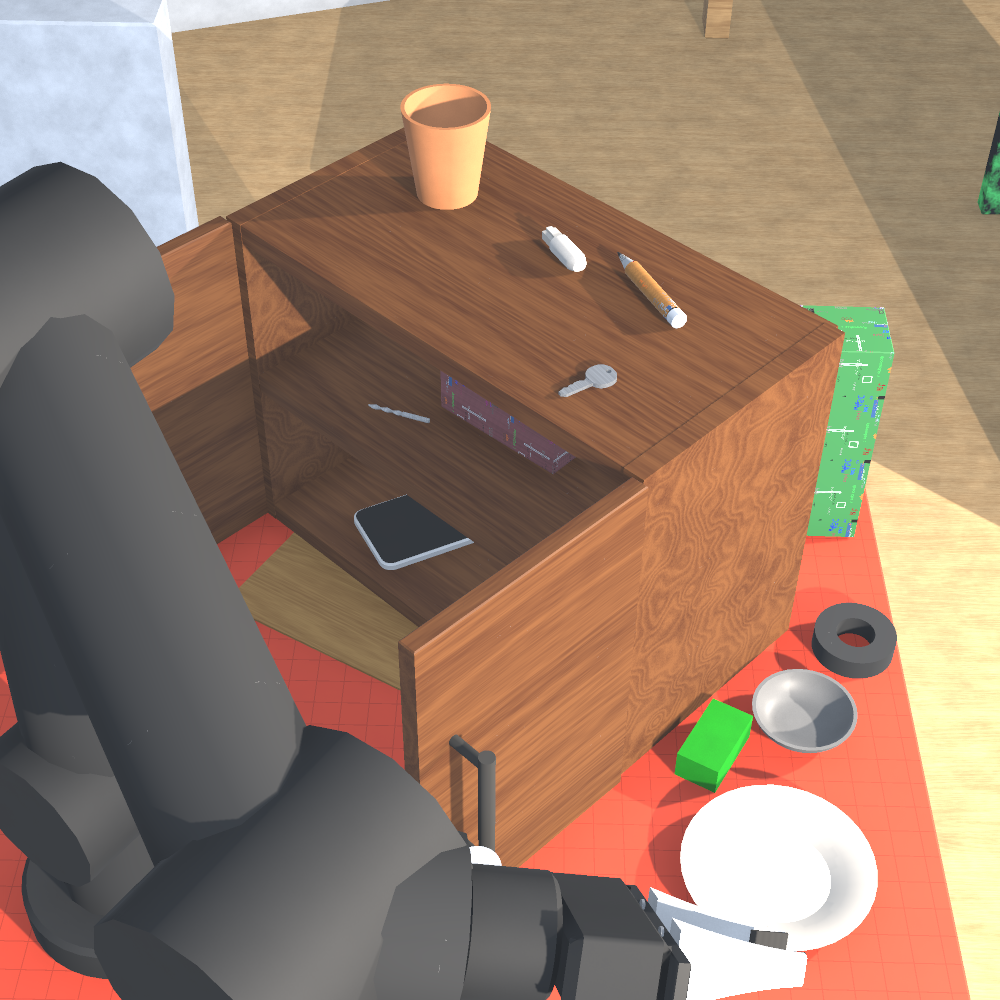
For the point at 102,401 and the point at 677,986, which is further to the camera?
the point at 102,401

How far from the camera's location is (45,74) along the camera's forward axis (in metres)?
2.340

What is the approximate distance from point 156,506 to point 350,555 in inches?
26.81

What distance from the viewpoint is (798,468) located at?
3.968 ft

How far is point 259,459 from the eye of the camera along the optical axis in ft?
4.633

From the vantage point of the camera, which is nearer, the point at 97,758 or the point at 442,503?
the point at 97,758

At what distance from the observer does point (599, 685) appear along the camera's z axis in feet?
3.707

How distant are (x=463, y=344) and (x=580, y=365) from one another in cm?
8.4

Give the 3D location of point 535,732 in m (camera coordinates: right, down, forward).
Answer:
(0.024, 0.157, 1.094)

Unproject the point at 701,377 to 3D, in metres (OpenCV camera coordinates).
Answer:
(0.138, -0.084, 1.113)

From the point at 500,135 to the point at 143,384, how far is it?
233.3 cm

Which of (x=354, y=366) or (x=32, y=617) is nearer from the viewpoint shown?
(x=32, y=617)

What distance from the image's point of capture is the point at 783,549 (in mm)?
1267

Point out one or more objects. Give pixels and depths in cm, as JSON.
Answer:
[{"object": "plug", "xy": [564, 249], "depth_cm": 120.0}, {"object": "key", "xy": [593, 379], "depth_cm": 110.5}]

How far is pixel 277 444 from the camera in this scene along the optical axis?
1406 mm

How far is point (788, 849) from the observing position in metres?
1.202

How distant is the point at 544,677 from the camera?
1.063m

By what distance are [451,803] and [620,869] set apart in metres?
0.196
